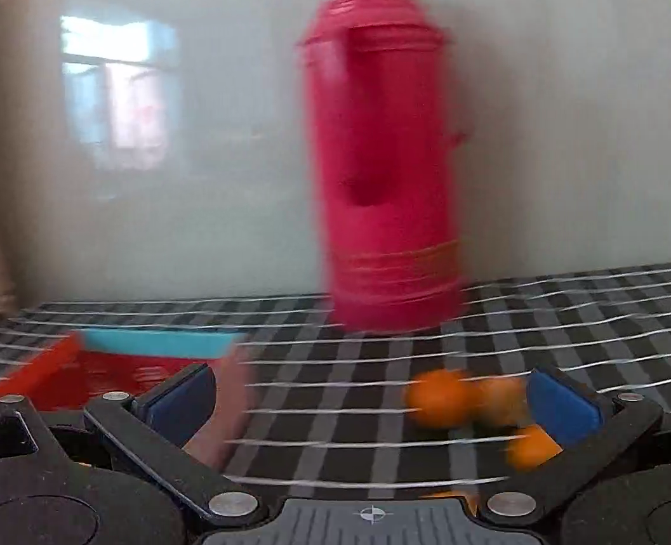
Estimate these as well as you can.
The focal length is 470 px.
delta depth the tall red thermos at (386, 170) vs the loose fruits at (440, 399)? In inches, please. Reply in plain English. Roughly 4.7 inches.
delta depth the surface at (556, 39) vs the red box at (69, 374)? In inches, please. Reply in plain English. Roughly 4.5 inches.
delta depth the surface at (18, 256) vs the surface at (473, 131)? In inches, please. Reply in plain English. Roughly 6.4 inches.
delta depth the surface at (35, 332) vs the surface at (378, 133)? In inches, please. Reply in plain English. Roughly 5.8 inches.
